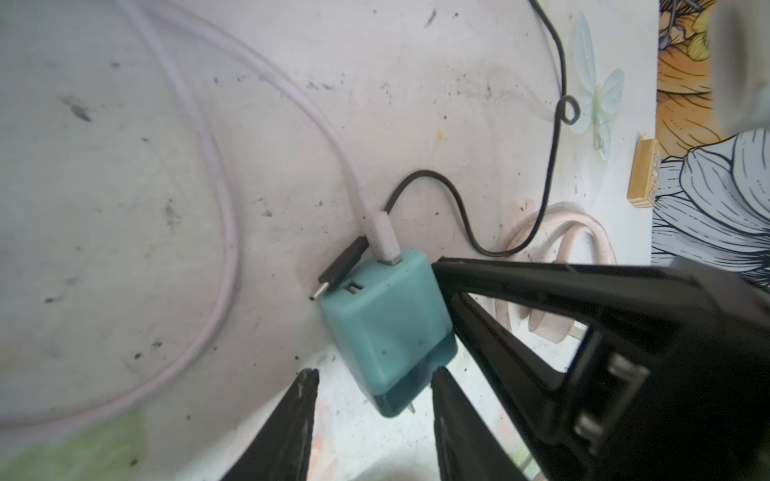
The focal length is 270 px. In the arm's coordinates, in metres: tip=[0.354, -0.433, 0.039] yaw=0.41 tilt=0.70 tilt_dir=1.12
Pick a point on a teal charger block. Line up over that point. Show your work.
Teal charger block: at (387, 329)
Where the gripper would land: (373, 387)
Error right in the picture ≈ 0.002 m
Error up in the picture ≈ 0.020 m
Picture right, in the arm's axes = (cos(yaw), sin(yaw)) = (cos(0.41), sin(0.41)) = (0.917, 0.399)
Picture up, in the arm's axes = (-sin(yaw), cos(yaw)) = (-0.399, 0.917)
Move = error right × picture right + error up × picture up = 0.002 × (0.917, 0.399) + 0.020 × (-0.399, 0.917) = (-0.006, 0.019) m
New position = tip + move = (0.354, -0.433) + (-0.006, 0.019) = (0.348, -0.414) m
Length of the move = √((-0.006)² + 0.019²) = 0.01992 m
Already lined up (within 0.02 m)? 0.01992 < 0.02, so yes
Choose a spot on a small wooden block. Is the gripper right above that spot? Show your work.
Small wooden block: at (644, 172)
Where the gripper would land: (373, 387)
Error right in the picture ≈ 0.328 m
Error up in the picture ≈ 0.100 m
Picture right, in the arm's axes = (cos(yaw), sin(yaw)) = (cos(0.41), sin(0.41)) = (0.917, 0.399)
Picture up, in the arm's axes = (-sin(yaw), cos(yaw)) = (-0.399, 0.917)
Move = error right × picture right + error up × picture up = 0.328 × (0.917, 0.399) + 0.100 × (-0.399, 0.917) = (0.261, 0.223) m
New position = tip + move = (0.354, -0.433) + (0.261, 0.223) = (0.615, -0.210) m
Length of the move = √(0.261² + 0.223²) = 0.343 m
Lined up (within 0.02 m)? 0.343 ≥ 0.02, so no
